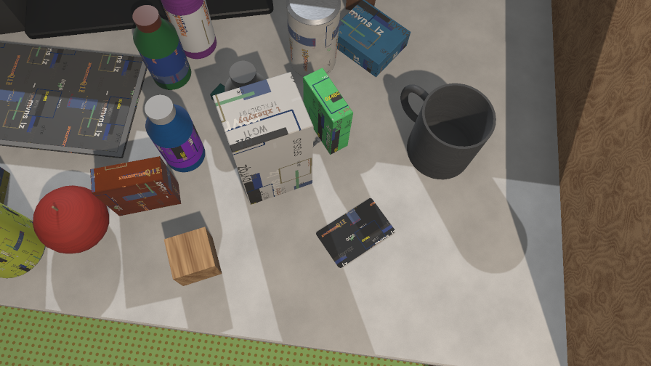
Prompt: Compute the depth of the spot at pixel x=16, y=125 in camera coordinates. Give it in centimetres. Roughly is fine.
Response: 63

Prompt: Out of the card at x=355, y=232 and the box at x=268, y=136, which is closer in?
Response: box

Prompt: Would you say the bottle at x=174, y=134 sits under 120 cm away from the camera?
Response: yes

Prompt: I'm trying to figure out if the spot at pixel x=640, y=337 or the spot at pixel x=362, y=234 is closer to the camera. Which?
Response: spot at pixel x=640, y=337

Prompt: In this photo, does the spot at pixel x=175, y=181 lie less than 90 cm from the point the shot was taken from?
Response: yes

Prompt: camera distance: the spot at pixel x=370, y=112 less than the spot at pixel x=104, y=193?
Response: no

Prompt: How far is the spot at pixel x=296, y=319 from where the picture was taken, in centimetres? Roughly is fine.
Response: 58

Prompt: Checking: how far is the spot at pixel x=16, y=125 from the bottle at x=174, y=134, in centimetres? Roughly is fine.
Response: 24

